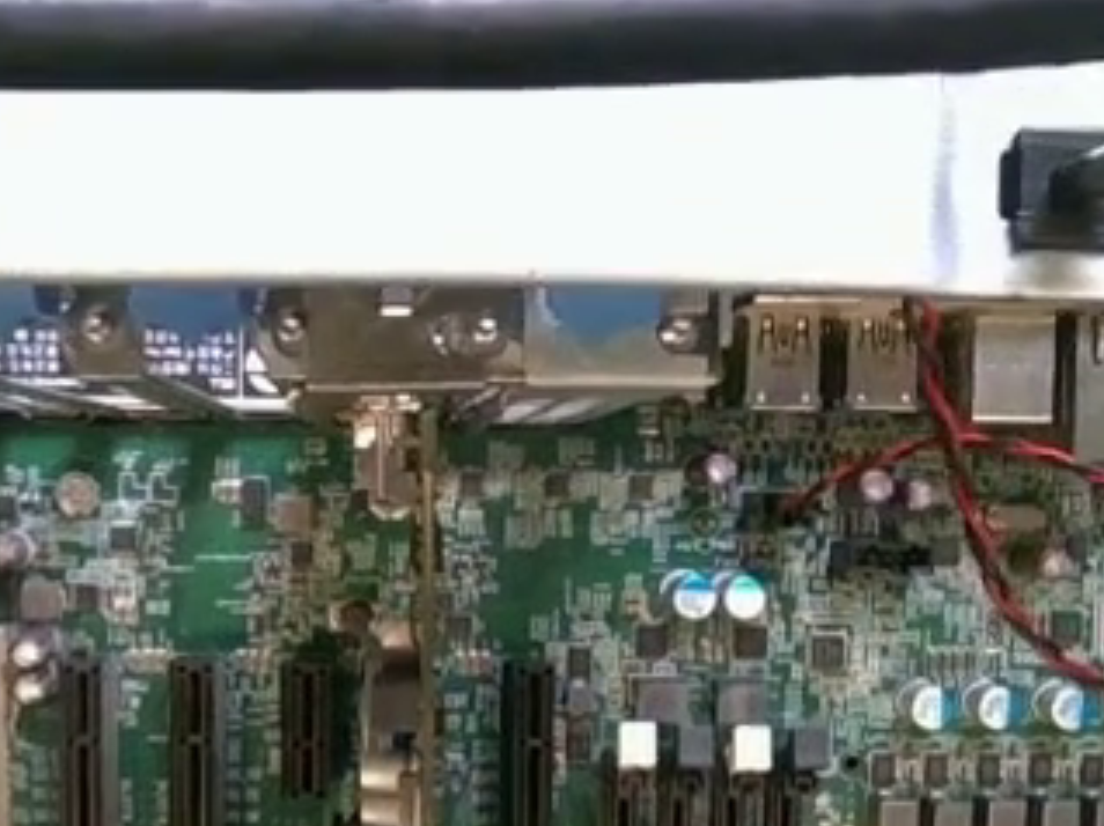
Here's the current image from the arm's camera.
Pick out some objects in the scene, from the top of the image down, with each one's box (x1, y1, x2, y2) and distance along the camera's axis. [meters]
- blue silver capacitor: [715, 573, 771, 625]; 0.250 m
- black RAM slot: [281, 656, 337, 798]; 0.250 m

